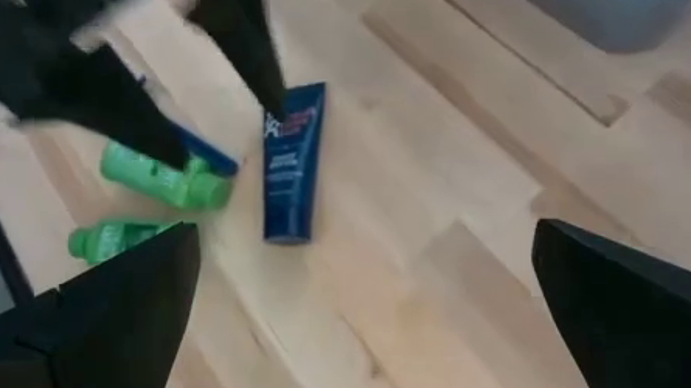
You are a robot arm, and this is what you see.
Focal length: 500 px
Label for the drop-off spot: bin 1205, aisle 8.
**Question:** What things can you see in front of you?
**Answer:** I can see a dark blue tube, two green bottles, another blue item partly hidden by the gripper, and part of a grey object on a wooden surface.

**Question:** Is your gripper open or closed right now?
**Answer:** My gripper is open.

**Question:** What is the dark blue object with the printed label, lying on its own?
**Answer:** It is a squeeze tube.

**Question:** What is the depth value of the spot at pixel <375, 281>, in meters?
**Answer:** I'd estimate 0.296 meters.

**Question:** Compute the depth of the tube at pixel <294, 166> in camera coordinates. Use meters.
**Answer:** Close to 0.303 meters.

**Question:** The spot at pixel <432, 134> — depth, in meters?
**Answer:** That's 0.296 meters.

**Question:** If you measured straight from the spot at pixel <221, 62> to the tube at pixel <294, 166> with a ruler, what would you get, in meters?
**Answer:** That's roughly 0.111 meters.

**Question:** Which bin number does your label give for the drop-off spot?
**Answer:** Bin 1205

